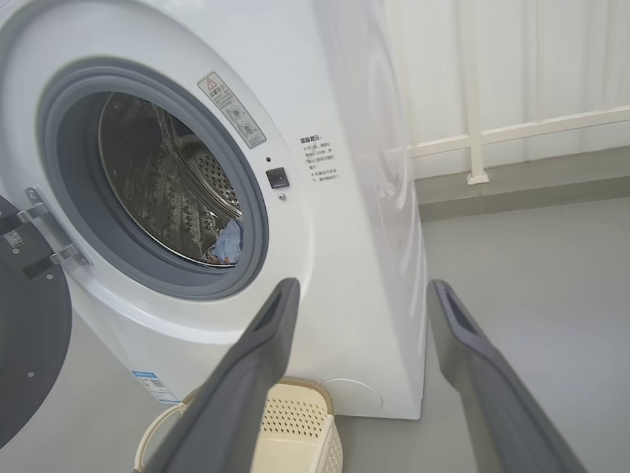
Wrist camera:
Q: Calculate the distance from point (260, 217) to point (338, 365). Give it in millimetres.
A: Roughly 246 millimetres
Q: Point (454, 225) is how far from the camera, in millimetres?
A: Roughly 979 millimetres
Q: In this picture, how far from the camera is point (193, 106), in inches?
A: Roughly 14 inches
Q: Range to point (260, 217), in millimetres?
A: Roughly 393 millimetres
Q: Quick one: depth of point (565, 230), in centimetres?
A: Roughly 78 centimetres
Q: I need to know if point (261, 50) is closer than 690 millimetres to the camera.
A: Yes
